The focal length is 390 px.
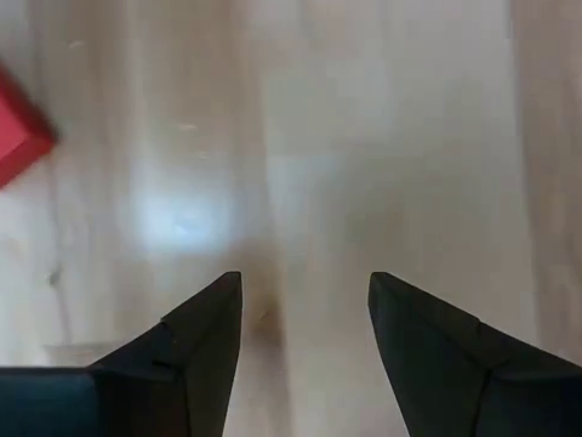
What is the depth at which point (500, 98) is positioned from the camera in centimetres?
13.7

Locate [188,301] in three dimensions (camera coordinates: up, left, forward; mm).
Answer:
(-18, 22, 83)

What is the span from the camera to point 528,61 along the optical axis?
13.7 cm

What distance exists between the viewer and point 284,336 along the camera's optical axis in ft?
0.444

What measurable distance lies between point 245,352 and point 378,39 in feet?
0.383

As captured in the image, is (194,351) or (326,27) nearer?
(194,351)

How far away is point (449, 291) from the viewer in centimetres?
13.7

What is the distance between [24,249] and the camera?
0.132 metres

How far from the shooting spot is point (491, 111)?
137 mm

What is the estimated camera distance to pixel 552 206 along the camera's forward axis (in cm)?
13.8

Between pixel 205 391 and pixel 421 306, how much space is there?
0.153ft

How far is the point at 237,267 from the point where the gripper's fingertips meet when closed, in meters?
0.034

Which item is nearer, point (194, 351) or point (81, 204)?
point (194, 351)

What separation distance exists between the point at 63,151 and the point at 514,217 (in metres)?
0.157

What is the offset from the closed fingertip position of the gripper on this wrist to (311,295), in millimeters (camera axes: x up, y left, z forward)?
(-6, -2, 26)

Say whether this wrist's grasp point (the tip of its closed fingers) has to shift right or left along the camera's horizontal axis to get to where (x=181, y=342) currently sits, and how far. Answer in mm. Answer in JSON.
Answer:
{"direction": "left", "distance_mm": 23}

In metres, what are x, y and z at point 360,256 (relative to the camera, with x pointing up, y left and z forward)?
(-0.013, -0.024, 0.136)

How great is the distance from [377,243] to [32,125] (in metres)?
0.121

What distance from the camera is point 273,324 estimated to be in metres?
0.135

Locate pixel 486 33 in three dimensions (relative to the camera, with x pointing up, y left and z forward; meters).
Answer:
(0.063, -0.066, 0.136)

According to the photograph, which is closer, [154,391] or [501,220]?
[154,391]

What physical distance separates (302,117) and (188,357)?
0.313 ft

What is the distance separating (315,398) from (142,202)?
0.091 meters

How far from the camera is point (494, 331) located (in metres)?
0.072

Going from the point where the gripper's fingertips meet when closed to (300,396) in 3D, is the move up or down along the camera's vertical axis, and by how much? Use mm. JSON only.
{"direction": "down", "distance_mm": 42}
